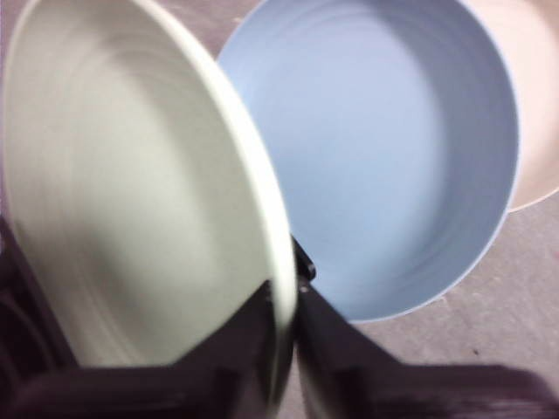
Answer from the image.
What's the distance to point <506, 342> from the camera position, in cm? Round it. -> I'd say 31 centimeters.
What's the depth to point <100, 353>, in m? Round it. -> About 0.19 meters.
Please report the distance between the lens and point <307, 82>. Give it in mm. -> About 243 millimeters.
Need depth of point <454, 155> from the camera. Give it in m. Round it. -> 0.20 meters from the camera.
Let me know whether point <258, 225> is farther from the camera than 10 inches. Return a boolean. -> False
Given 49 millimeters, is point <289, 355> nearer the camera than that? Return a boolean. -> False
